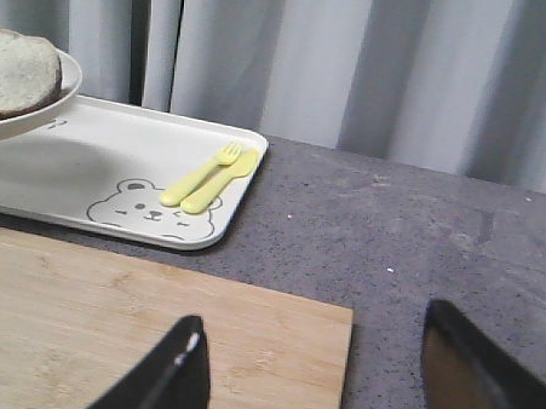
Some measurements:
[request] Measured from the camera, is the spot at pixel [346, 297] farther than the spot at pixel [465, 44]? Yes or no?
[reply] No.
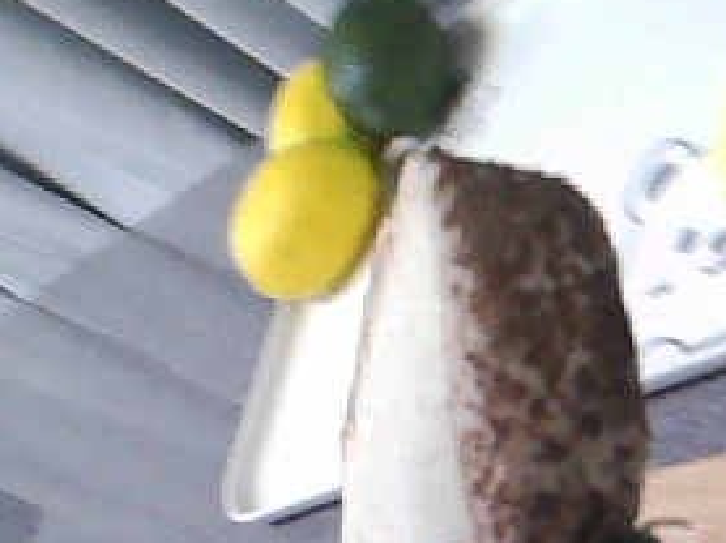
[request] Measured from the camera, is the spot at pixel [348, 288] farther than the spot at pixel [173, 351]? Yes or no?
[reply] No.
